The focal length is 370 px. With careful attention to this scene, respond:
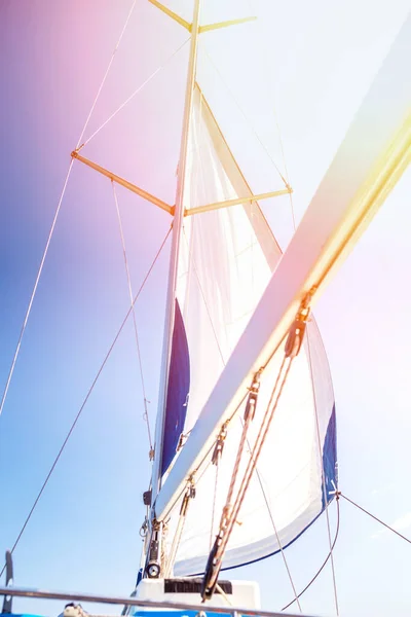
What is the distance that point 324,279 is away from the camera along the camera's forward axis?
4.94 ft

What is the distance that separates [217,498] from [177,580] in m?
1.90

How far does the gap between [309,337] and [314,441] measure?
1.34m

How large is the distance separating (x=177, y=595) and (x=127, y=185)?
510 centimetres

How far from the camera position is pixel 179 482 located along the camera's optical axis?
9.65 ft

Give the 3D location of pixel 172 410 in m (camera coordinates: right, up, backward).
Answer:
(-0.36, -1.11, -4.02)

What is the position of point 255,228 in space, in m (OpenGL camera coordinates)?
(0.84, 1.34, -6.25)

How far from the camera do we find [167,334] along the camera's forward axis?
174 inches

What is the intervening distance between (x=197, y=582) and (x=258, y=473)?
192 cm

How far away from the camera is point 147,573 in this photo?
126 inches

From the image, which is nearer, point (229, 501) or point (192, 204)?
point (229, 501)

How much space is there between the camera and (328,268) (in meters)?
1.47

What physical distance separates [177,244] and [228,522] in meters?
3.51

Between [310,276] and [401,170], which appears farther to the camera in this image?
[310,276]

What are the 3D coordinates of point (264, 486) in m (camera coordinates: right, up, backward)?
(0.75, -2.26, -4.72)

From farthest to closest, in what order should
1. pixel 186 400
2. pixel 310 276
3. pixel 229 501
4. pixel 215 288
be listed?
1. pixel 215 288
2. pixel 186 400
3. pixel 229 501
4. pixel 310 276

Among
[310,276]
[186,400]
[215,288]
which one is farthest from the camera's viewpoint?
[215,288]

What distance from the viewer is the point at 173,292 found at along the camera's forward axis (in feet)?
14.9

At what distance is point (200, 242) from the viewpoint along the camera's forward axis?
5996 mm

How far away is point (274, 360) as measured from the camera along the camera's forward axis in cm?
186

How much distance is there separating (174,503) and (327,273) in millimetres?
2745

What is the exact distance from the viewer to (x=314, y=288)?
153cm

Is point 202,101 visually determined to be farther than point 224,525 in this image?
Yes
